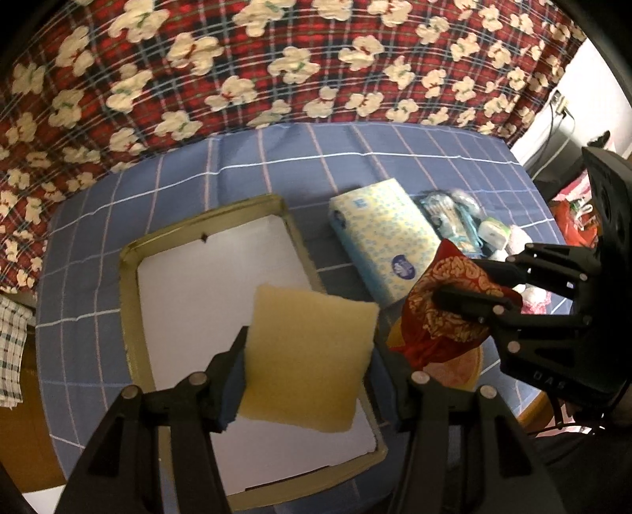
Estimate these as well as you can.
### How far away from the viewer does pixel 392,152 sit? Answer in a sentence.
The z-distance from the camera to pixel 392,152 is 0.376 m.

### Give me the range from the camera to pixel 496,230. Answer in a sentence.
Pixel 496,230 appears at a camera distance of 0.270 m.

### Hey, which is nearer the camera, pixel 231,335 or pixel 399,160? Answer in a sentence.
In this photo, of pixel 231,335 and pixel 399,160, the one closer to the camera is pixel 231,335.

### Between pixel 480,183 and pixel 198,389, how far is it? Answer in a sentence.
The 3D distance between pixel 198,389 and pixel 480,183 comes to 0.542 m.

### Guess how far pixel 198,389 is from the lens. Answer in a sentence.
Measured from the camera, pixel 198,389 is 0.069 m away.

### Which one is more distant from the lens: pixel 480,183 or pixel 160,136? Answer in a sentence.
Comparing pixel 480,183 with pixel 160,136, the object at greater depth is pixel 480,183.

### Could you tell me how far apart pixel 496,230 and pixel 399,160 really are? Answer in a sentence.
In the real scene, pixel 496,230 and pixel 399,160 are separated by 0.202 m, point to point.

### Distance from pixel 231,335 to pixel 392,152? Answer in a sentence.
A string stretched from pixel 392,152 to pixel 231,335 would measure 0.387 m.

